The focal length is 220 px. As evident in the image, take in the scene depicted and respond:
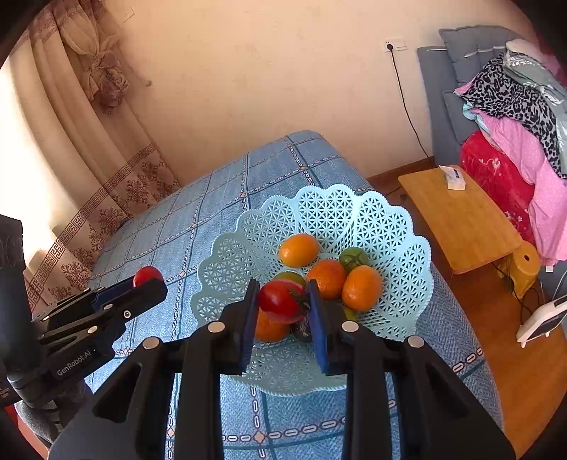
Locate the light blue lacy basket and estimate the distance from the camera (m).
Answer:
(354, 212), 0.233 m

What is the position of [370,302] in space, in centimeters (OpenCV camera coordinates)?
(7.4, 5.8, 16.4)

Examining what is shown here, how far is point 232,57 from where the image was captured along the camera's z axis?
2.776 feet

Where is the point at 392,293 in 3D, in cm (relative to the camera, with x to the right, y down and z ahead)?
(9.8, 5.4, 16.8)

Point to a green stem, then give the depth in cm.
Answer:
[300,298], 10.9 cm

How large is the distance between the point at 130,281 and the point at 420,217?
3.310ft

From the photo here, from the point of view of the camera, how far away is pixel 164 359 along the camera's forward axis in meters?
0.064

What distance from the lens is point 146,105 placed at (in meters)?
0.935

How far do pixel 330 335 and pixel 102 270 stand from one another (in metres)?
0.708

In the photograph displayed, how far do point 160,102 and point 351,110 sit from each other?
43.68 inches

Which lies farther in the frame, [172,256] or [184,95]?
[184,95]

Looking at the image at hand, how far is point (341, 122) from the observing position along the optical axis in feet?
3.680

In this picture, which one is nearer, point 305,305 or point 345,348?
point 345,348

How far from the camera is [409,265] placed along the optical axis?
6.41 inches

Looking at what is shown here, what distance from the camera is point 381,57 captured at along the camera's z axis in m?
0.841

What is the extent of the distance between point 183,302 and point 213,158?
1104mm

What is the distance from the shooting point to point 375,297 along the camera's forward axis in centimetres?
16.4

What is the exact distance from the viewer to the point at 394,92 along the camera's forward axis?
3.231 ft

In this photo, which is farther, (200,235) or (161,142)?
(161,142)
